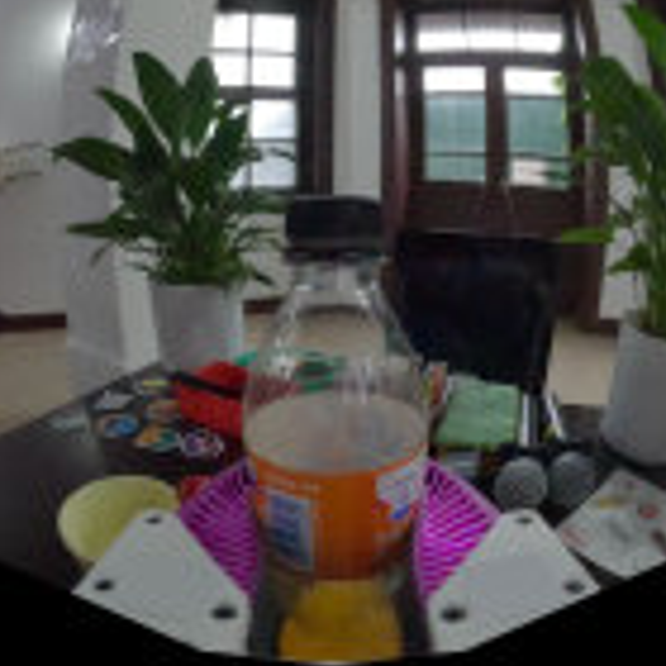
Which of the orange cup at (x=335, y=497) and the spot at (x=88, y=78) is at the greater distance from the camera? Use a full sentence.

Measured from the camera, the farther of the orange cup at (x=335, y=497) and the spot at (x=88, y=78) is the spot at (x=88, y=78).

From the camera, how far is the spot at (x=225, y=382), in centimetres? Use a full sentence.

The spot at (x=225, y=382) has a depth from the camera of 57.6 cm.

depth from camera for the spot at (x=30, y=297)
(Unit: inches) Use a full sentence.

The spot at (x=30, y=297) appears at a camera distance of 102.5 in.

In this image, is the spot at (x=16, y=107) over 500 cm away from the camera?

no

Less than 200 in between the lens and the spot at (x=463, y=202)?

yes

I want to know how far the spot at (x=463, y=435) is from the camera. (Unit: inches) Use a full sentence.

Measured from the camera, the spot at (x=463, y=435) is 16.8 in away.

